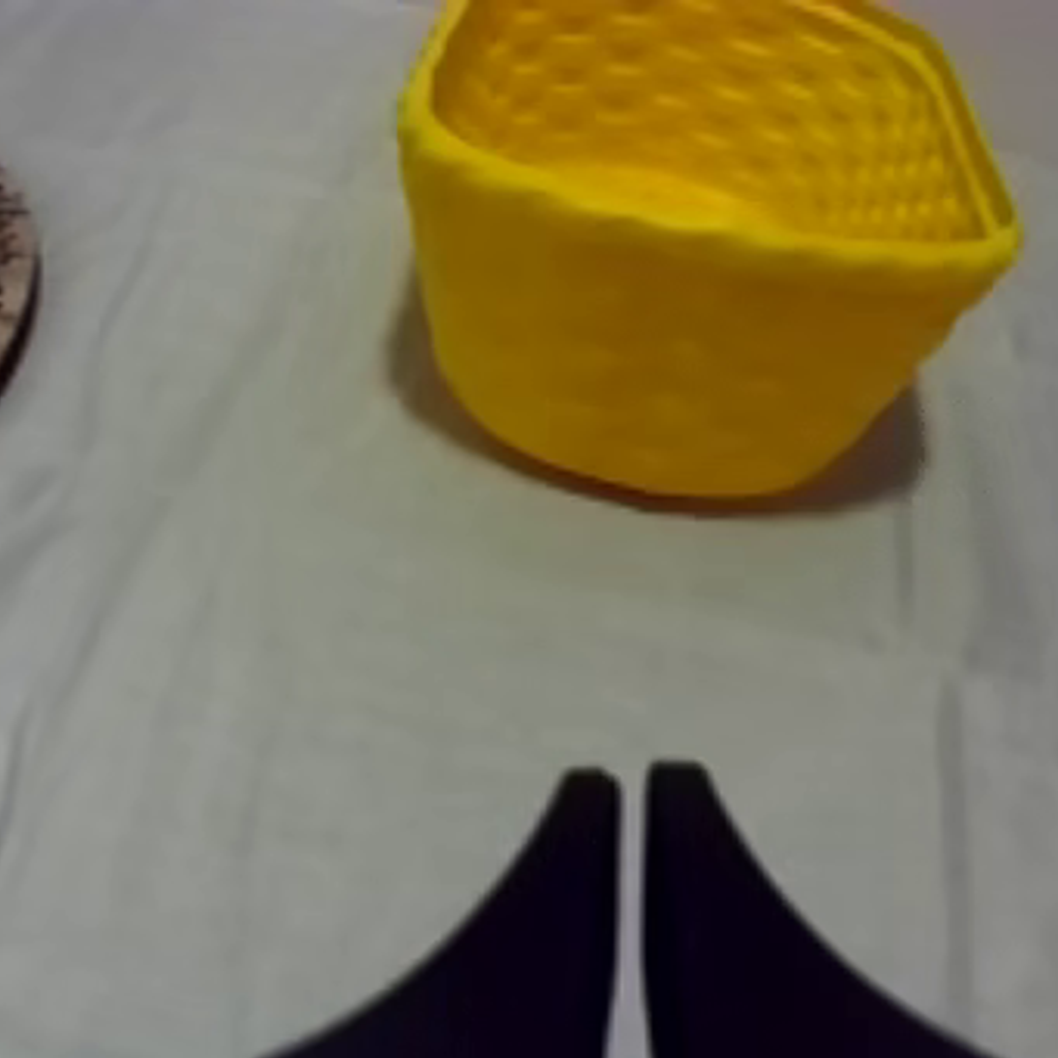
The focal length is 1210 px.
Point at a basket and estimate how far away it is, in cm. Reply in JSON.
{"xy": [693, 243], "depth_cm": 28.7}
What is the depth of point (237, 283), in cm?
40.0
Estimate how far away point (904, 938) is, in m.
0.294
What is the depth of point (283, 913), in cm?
26.0
